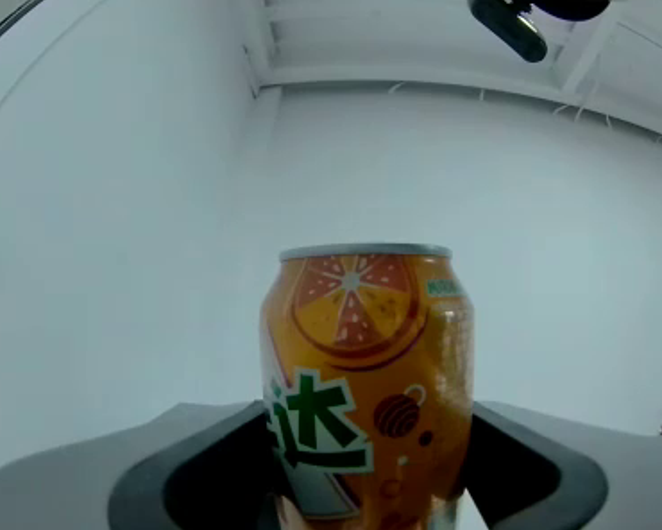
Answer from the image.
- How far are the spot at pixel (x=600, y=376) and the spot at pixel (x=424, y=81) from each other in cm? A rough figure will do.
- 193 cm
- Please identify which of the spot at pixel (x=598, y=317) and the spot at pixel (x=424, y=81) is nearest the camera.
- the spot at pixel (x=598, y=317)
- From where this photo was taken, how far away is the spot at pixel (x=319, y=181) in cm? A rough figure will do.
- 134 cm
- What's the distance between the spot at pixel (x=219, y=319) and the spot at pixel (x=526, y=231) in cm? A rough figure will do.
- 152 cm
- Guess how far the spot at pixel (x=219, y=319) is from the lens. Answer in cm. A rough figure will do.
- 110 cm
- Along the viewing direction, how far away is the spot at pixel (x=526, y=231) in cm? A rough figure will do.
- 116 cm
